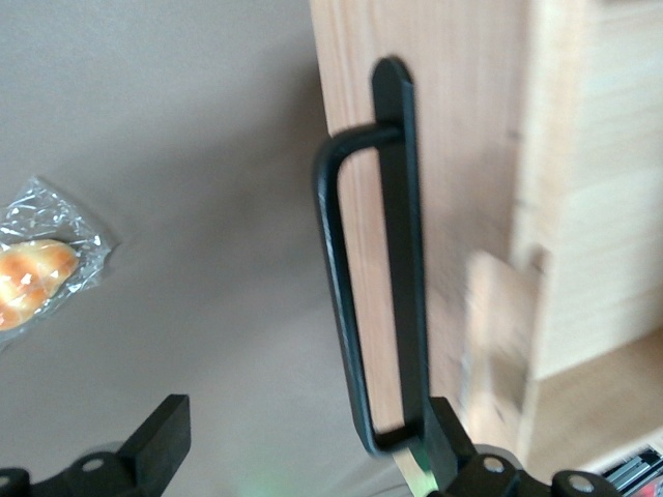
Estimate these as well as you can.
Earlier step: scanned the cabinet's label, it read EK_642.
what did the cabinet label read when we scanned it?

The cabinet label read EK_642.

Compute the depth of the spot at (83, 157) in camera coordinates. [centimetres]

Maybe 31.7 centimetres.

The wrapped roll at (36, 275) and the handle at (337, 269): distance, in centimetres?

Approximately 28.7 centimetres.

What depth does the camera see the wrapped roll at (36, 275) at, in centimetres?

It's roughly 31.6 centimetres from the lens.

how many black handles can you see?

Just one

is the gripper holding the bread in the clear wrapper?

No, it isn't

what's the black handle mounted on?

A light wooden panel

